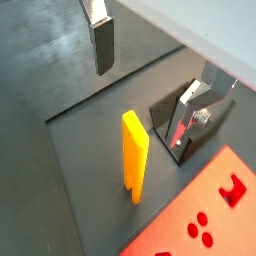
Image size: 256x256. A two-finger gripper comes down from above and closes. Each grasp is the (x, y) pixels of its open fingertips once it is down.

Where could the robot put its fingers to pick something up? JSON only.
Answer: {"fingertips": [[117, 117], [155, 184]]}

